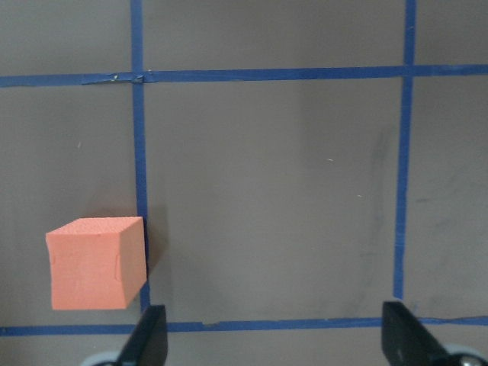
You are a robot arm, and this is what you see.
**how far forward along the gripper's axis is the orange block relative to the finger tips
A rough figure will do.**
Roughly 11 cm.

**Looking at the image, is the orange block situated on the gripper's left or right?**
I'd say left.

